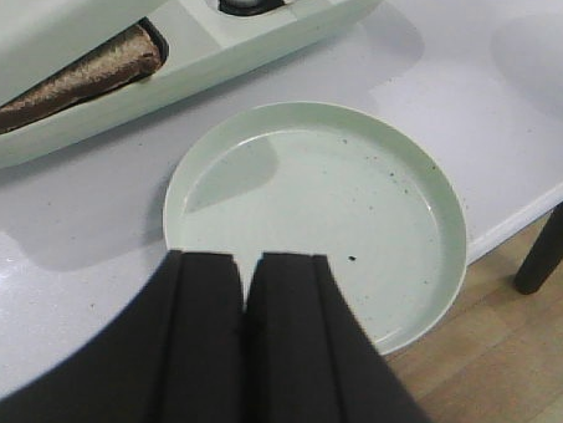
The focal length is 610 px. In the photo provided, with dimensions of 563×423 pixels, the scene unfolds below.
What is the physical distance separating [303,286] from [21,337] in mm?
279

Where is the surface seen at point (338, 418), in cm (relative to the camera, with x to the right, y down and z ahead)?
(0.7, 2.4, 7.5)

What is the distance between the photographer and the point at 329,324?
0.310 ft

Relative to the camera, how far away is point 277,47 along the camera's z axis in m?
0.428

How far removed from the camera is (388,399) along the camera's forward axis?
0.079 metres

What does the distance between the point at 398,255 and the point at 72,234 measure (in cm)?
19.9

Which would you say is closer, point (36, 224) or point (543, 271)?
point (36, 224)

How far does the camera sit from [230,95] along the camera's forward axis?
447 mm

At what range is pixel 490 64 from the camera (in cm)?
48.6

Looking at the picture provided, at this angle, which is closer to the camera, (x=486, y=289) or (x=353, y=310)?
(x=353, y=310)

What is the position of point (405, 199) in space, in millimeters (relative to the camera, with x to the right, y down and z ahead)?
(81, -8, 402)

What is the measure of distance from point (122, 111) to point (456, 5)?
12.30 inches

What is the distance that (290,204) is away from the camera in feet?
1.286

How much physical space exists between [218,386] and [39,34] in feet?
0.927

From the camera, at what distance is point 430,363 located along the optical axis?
3.867ft

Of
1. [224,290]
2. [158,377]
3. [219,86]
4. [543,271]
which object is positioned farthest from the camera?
[543,271]

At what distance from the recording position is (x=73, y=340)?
0.337 meters

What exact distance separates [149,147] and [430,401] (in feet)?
2.927

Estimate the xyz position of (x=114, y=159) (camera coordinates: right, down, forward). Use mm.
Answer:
(-112, -35, 405)

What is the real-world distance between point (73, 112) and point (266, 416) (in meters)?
0.314

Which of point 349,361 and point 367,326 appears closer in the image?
point 349,361

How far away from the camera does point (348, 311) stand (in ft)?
0.325

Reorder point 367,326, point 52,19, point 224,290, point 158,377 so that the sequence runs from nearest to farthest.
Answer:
point 158,377
point 224,290
point 52,19
point 367,326
